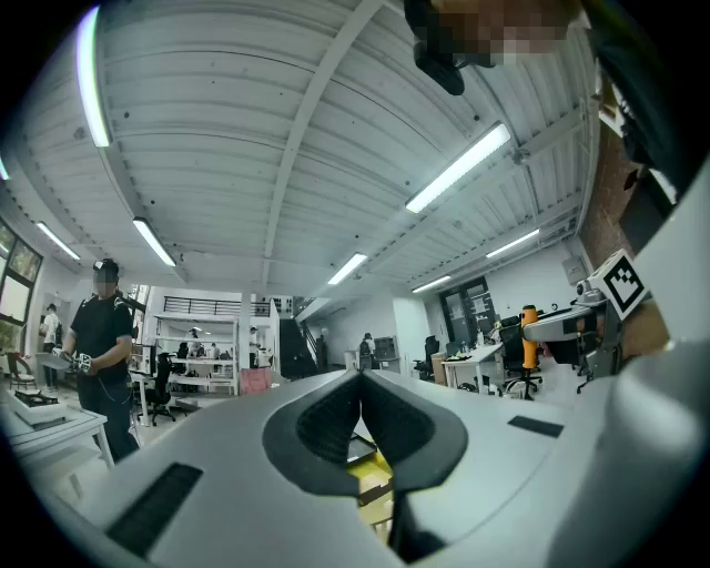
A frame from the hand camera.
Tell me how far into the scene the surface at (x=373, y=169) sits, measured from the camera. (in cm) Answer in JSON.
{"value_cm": 161}
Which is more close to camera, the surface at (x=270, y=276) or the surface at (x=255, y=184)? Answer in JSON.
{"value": "surface at (x=255, y=184)"}
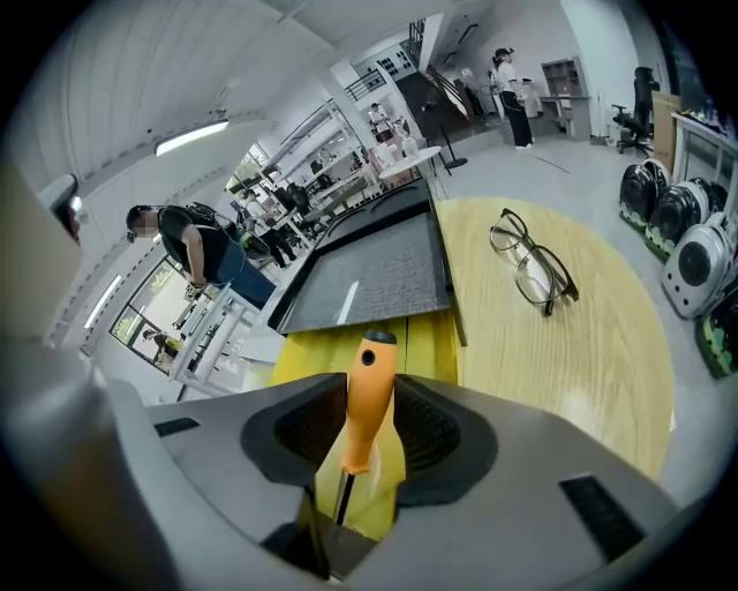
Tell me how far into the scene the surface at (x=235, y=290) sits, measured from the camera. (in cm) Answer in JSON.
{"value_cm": 120}
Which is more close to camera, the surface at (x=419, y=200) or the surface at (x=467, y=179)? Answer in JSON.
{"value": "surface at (x=419, y=200)"}
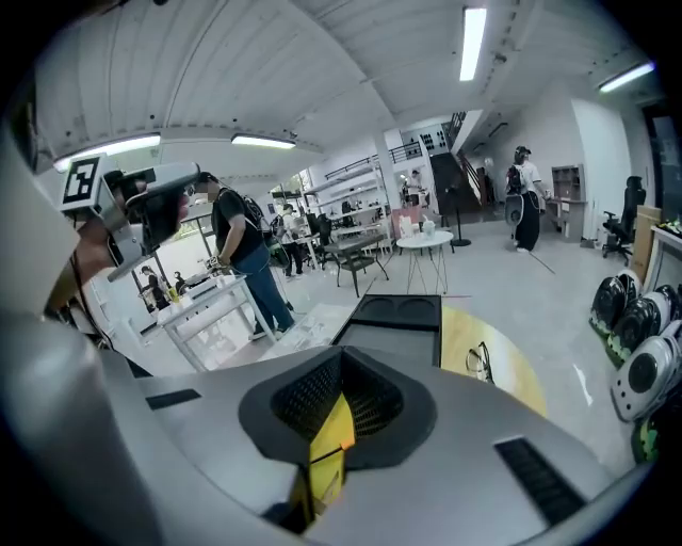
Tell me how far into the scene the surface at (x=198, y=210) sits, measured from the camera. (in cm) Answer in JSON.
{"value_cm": 463}
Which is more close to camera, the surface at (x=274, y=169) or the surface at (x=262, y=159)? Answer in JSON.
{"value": "surface at (x=262, y=159)"}
